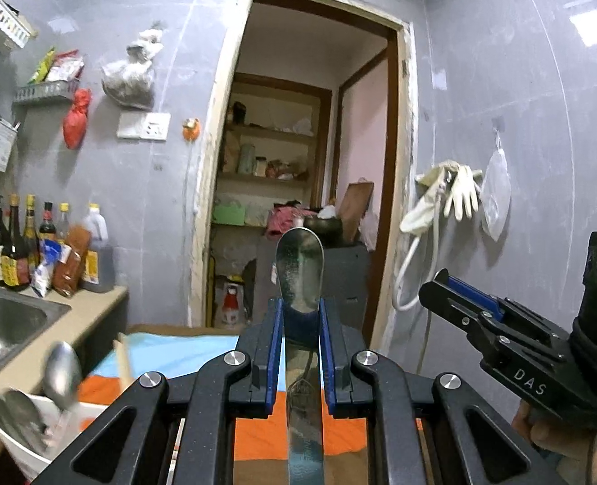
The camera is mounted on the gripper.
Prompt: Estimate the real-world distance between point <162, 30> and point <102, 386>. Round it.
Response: The segment joining point <162, 30> and point <102, 386> has a length of 103 cm.

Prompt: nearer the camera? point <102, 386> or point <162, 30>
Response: Looking at point <102, 386> and point <162, 30>, the camera sits closer to point <102, 386>.

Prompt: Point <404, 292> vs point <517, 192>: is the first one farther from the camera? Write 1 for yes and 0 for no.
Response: 1

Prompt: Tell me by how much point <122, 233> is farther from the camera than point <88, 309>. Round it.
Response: From the camera, point <122, 233> is more distant than point <88, 309> by 20 cm.

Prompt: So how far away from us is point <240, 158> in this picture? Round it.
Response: The range from the camera to point <240, 158> is 206 cm.

